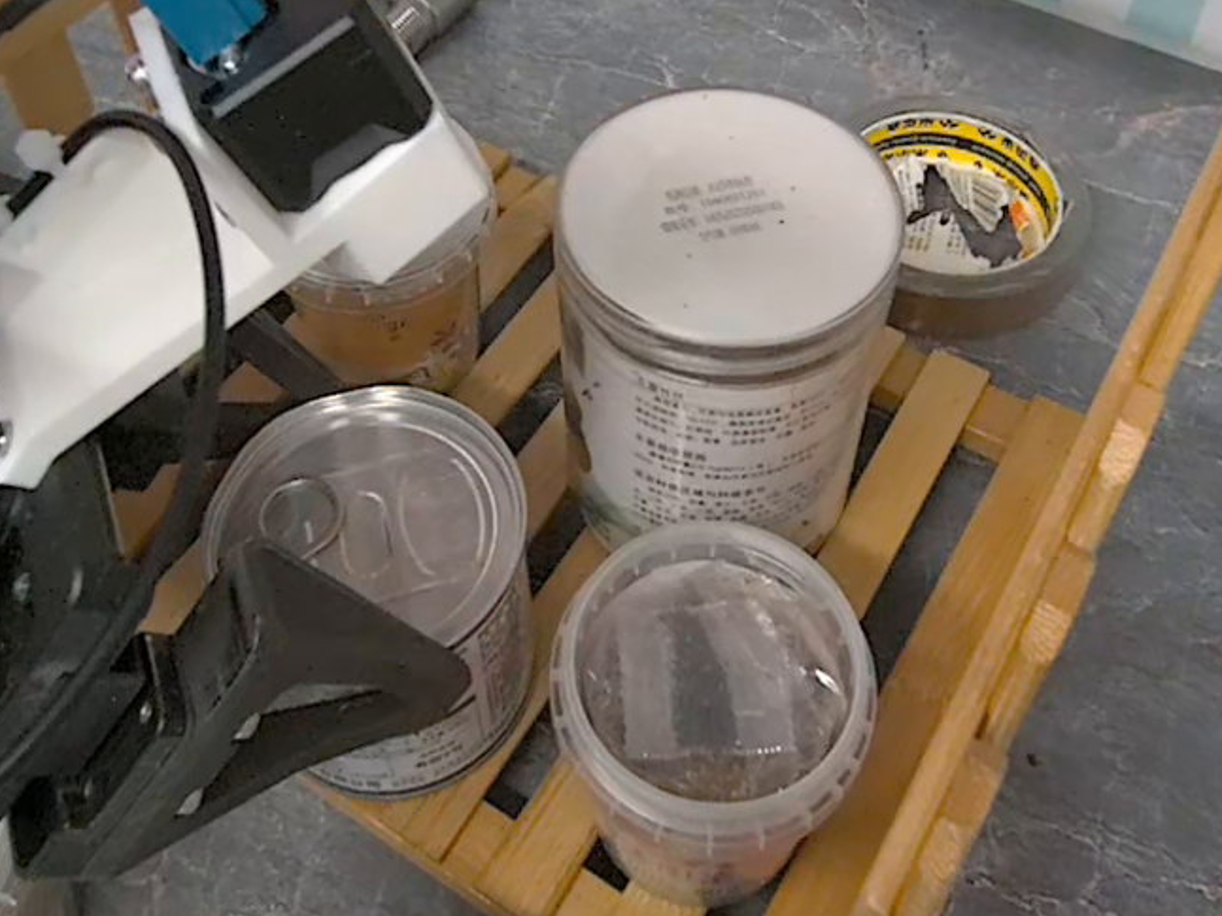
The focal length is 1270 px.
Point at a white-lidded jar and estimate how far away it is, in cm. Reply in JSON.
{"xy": [722, 220], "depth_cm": 31.0}
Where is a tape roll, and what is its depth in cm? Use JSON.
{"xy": [1000, 220], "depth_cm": 47.0}
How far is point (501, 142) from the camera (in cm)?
51.3
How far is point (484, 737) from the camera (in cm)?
31.4
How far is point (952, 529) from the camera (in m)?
0.394
